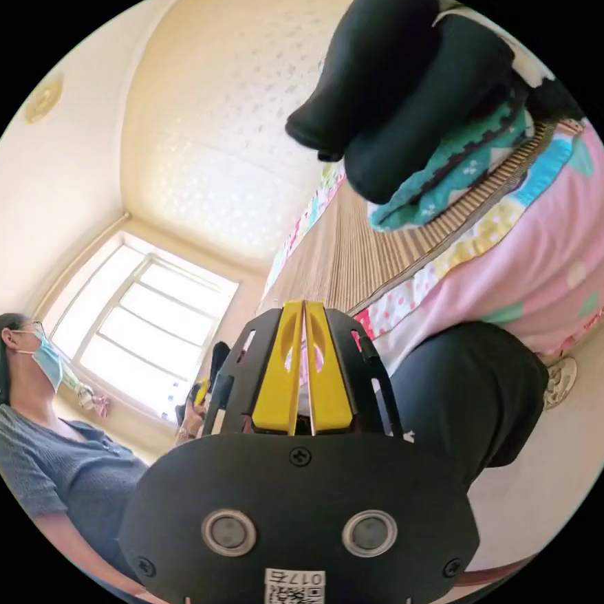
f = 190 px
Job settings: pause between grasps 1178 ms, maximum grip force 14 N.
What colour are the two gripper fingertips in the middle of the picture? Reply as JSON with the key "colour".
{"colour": "yellow"}
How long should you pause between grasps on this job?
You should pause for 1178 ms between grasps.
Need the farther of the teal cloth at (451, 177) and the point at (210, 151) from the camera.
the point at (210, 151)
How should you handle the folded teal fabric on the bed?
Pinch it gently through its folded layers and lift slowly so it stays folded.
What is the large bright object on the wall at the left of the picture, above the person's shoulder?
A window with bars
